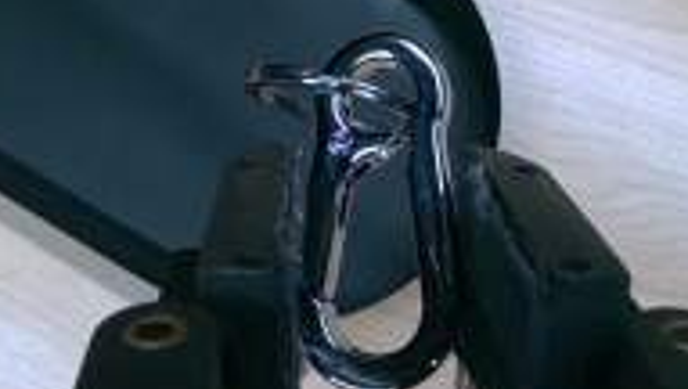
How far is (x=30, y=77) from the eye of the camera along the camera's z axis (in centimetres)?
30.5

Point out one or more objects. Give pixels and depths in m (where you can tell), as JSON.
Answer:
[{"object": "small split ring", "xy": [293, 84]}, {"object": "carabiner", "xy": [380, 225], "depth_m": 0.293}]

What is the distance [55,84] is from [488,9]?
0.562 feet

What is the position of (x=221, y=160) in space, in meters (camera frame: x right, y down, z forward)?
(-0.047, -0.013, 0.299)

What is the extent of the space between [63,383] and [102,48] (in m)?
0.130

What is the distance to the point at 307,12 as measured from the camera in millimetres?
304

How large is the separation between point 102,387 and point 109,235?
239 mm

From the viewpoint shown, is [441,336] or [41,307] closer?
[441,336]

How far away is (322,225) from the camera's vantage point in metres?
0.103

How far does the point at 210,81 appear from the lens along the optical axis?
30.2 cm

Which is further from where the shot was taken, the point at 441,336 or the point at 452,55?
the point at 452,55

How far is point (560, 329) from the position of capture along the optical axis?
0.077m

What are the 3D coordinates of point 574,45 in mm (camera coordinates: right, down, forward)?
(87, -57, 300)

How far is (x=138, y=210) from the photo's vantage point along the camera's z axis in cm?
29.7

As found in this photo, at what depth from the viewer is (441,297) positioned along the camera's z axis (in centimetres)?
10.2

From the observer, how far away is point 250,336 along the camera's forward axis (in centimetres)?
7.8

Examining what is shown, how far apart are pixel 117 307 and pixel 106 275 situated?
0.51 inches

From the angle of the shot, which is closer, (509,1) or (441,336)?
(441,336)
